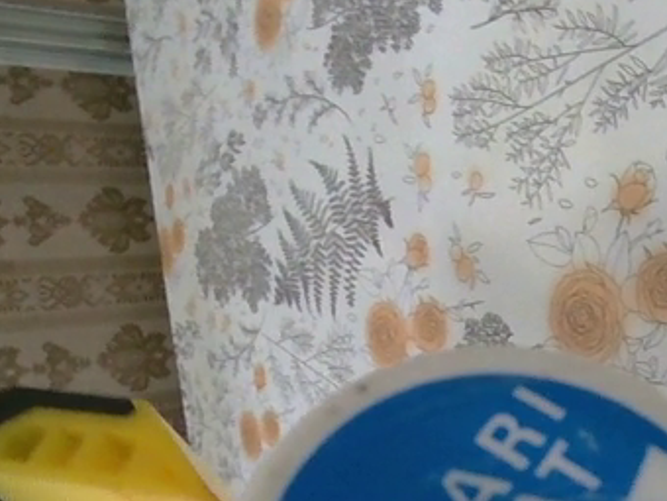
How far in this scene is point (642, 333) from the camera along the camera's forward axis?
28.0 centimetres

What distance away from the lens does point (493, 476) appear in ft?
0.19

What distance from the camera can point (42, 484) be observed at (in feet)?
0.56

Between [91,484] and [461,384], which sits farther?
[91,484]

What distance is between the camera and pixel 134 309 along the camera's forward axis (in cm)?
79.9

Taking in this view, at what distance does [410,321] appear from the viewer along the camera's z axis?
0.41m

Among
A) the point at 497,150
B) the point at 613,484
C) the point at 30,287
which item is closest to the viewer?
the point at 613,484

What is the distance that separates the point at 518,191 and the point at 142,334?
1.790 ft

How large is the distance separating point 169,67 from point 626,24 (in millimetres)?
488

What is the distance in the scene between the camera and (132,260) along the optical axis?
810 mm

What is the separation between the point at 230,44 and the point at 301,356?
236 millimetres

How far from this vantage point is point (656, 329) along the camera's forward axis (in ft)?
0.90

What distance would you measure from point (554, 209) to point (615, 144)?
0.04m

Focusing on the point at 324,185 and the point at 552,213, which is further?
the point at 324,185

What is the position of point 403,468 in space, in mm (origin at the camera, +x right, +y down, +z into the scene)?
(6, 17, 60)

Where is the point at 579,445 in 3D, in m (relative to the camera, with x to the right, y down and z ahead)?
(0.020, 0.016, 0.060)

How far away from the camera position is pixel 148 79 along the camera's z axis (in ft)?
2.47

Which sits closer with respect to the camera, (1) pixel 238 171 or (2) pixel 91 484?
(2) pixel 91 484

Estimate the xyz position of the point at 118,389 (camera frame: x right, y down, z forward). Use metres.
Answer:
(-0.210, 0.138, 0.771)

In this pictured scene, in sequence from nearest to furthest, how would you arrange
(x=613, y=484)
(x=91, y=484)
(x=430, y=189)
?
(x=613, y=484) < (x=91, y=484) < (x=430, y=189)

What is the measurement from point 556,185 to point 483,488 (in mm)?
276

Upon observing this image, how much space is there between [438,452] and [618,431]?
0.051 ft

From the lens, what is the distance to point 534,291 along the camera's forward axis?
329 millimetres
